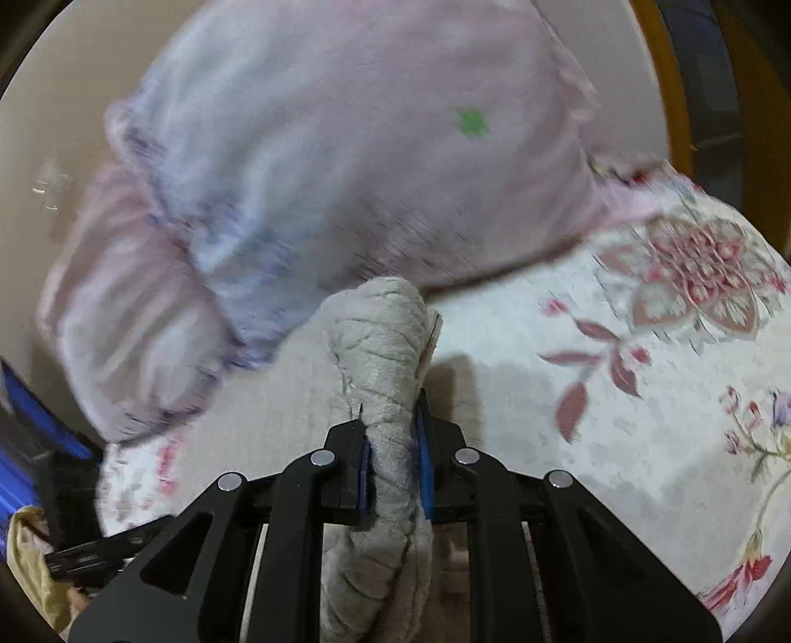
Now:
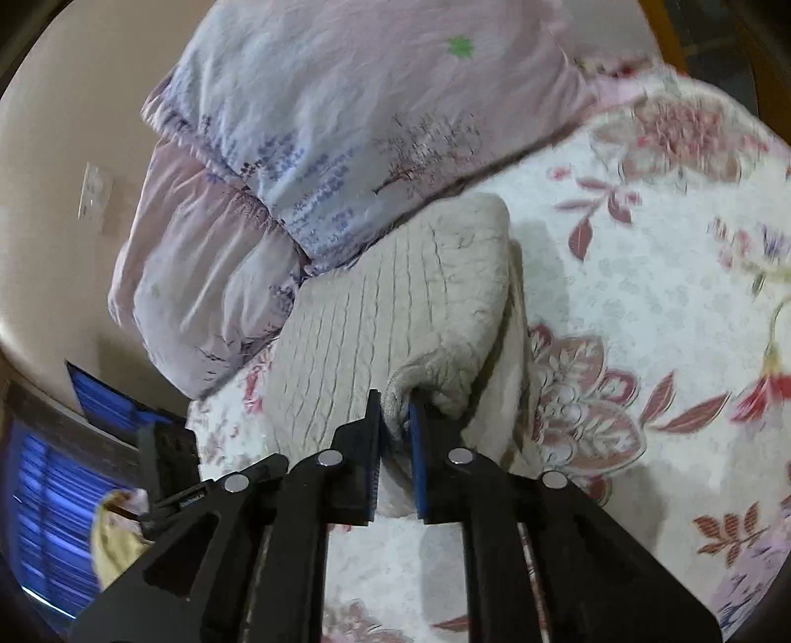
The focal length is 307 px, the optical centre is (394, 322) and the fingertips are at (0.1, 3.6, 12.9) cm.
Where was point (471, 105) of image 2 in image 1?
[465, 201]
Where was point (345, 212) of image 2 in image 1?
[286, 305]
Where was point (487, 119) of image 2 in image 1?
[478, 223]
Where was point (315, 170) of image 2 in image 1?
[259, 247]
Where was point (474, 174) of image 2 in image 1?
[446, 286]
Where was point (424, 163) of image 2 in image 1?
[389, 264]
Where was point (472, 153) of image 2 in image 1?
[450, 261]
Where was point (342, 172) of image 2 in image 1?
[290, 258]
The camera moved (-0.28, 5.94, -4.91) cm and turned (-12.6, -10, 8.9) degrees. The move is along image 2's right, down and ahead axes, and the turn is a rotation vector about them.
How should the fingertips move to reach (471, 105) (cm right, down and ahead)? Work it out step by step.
In image 1: (465, 201)
Lens distortion: too large to triangulate
Estimated depth ≈ 22.1 cm
Right of the camera ≈ 7.0 cm
Down from the camera ≈ -19.7 cm
Offset = (right, down, depth) - fingertips = (7.0, -19.7, 22.1) - (0.1, 3.6, 12.9) = (6.9, -23.3, 9.2) cm
Is that point where the fingertips would close? no
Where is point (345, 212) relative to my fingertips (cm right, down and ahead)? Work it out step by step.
In image 1: (286, 305)
Lens distortion: too large to triangulate
Estimated depth ≈ 32.7 cm
Right of the camera ≈ -5.5 cm
Down from the camera ≈ -12.4 cm
Offset = (right, down, depth) - fingertips = (-5.5, -12.4, 32.7) - (0.1, 3.6, 12.9) = (-5.6, -16.0, 19.8) cm
Is that point where the fingertips would close? no
